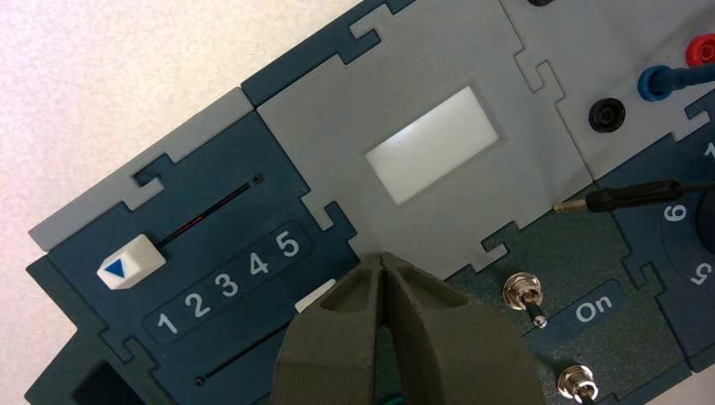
Please tell me the depth of the white panel at pixel (432, 146) as seen from the camera. Answer in inches. Round it.
6 in.

From where this photo was taken, how far away is the spot at (59, 353), in inches? Round it.
6 in.

More than 2 in between the camera and the spot at (606, 197)?
Yes.

For the spot at (659, 197) and the spot at (661, 349), whose distance to the camera is larger?
The spot at (661, 349).

